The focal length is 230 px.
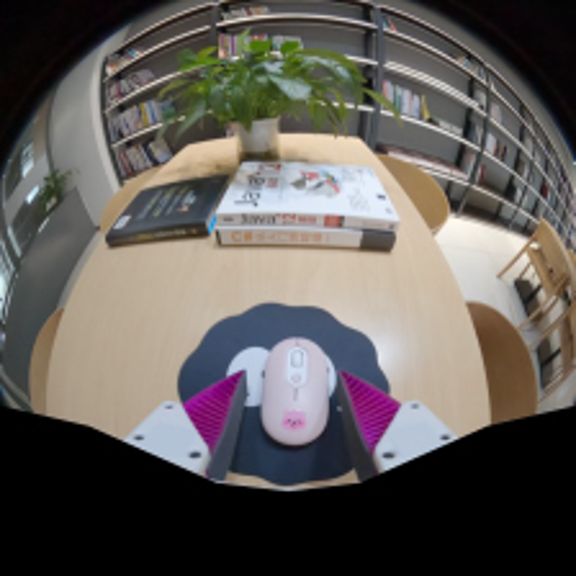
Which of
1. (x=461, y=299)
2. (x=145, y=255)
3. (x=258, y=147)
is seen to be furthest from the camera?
(x=258, y=147)

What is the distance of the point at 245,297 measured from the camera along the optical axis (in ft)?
0.90

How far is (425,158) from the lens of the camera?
57.99 inches

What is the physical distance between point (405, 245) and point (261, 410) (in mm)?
321

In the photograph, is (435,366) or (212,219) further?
(212,219)

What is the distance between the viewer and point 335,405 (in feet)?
0.64

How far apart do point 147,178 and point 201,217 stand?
1.967 feet

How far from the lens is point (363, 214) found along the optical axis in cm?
29.3

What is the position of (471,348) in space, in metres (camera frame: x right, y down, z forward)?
(0.250, 0.083, 0.218)

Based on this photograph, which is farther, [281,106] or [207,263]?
[281,106]

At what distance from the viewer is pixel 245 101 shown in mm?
257

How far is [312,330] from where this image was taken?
0.802 ft

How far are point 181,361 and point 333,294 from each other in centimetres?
19.8

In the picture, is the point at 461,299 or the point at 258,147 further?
the point at 258,147

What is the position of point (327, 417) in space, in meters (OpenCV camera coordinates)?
(0.038, 0.125, 0.187)

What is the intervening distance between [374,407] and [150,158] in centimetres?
227.2

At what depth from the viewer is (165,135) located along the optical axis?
1.48 meters

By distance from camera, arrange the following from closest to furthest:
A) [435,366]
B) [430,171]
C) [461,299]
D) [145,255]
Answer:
[435,366]
[461,299]
[145,255]
[430,171]

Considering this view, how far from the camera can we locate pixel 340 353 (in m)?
0.23

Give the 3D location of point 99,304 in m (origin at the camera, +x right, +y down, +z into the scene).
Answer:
(-0.310, 0.029, 0.266)

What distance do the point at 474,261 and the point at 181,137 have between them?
110.63 inches

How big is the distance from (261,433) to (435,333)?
23.6cm

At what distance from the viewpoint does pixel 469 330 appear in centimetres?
23.5
